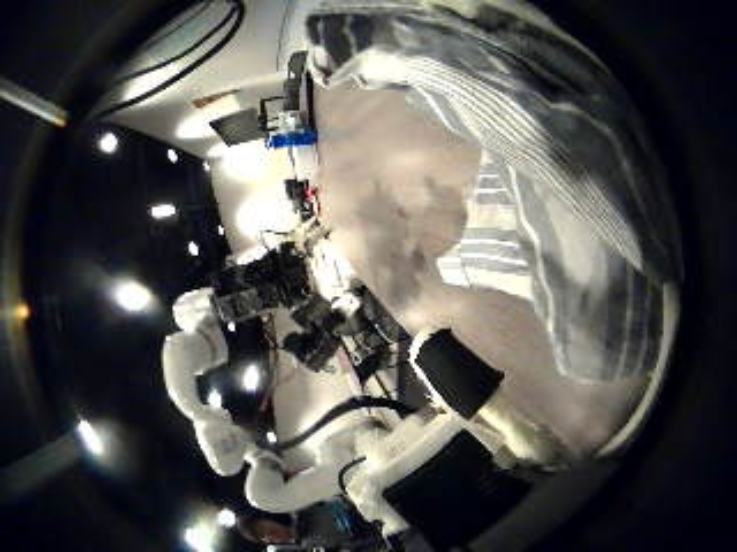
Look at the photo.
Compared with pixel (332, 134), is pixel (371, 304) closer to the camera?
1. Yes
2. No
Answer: 2
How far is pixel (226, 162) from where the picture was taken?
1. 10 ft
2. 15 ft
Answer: 1
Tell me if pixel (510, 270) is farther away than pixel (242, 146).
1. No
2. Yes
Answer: 1
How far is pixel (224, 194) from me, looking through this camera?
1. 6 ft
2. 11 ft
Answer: 2
